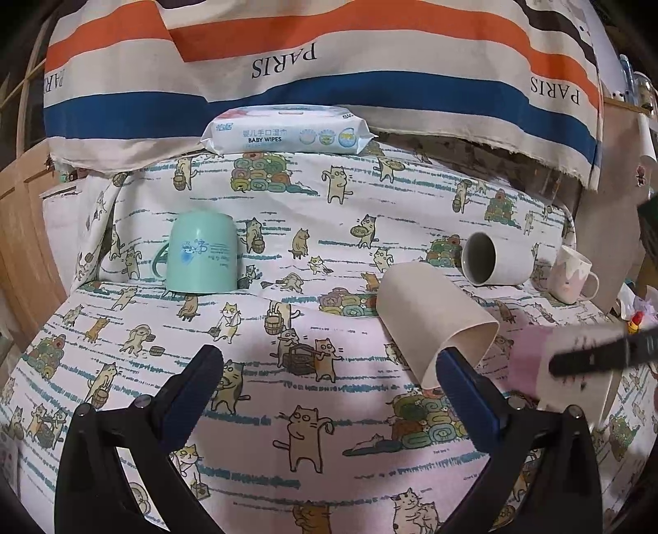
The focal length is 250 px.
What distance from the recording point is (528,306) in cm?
29.7

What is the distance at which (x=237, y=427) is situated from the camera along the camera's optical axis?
0.142 m

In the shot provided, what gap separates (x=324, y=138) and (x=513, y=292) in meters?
0.363

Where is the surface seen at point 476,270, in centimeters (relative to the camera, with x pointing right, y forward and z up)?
(23.8, 35.3, 0.7)

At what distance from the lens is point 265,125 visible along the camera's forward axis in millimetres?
255

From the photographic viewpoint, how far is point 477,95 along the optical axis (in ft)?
0.848

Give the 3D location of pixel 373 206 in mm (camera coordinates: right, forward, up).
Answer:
(62, 331, 93)

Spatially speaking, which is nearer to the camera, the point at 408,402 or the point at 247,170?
the point at 408,402

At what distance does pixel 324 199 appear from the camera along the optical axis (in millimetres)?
319

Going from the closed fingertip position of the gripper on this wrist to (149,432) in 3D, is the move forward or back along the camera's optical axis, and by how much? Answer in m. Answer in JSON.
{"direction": "back", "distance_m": 0.083}

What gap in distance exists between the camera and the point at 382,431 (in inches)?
5.85

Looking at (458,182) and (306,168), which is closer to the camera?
(306,168)

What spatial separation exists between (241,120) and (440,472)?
38.5 cm

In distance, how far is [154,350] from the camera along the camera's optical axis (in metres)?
0.186

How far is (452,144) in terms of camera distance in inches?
17.44

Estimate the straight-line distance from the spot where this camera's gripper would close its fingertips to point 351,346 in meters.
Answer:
0.097

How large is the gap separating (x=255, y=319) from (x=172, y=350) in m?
0.087

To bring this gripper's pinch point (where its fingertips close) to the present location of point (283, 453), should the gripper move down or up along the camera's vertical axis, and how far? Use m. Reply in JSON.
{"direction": "down", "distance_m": 0.079}

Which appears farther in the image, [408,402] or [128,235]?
[128,235]

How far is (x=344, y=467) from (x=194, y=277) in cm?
22.4

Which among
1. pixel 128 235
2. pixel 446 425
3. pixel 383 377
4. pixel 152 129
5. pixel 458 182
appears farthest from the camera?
pixel 458 182

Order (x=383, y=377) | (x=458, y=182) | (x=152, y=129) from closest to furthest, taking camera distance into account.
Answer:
(x=383, y=377)
(x=152, y=129)
(x=458, y=182)

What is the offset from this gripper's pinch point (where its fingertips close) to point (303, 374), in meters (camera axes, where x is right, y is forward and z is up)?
(-0.019, 0.060, -0.045)

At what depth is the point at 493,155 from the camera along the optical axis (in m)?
0.463

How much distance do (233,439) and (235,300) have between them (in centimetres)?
14.4

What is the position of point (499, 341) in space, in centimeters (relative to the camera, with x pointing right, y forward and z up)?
(19.7, 23.4, -7.6)

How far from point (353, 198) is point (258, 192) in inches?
4.82
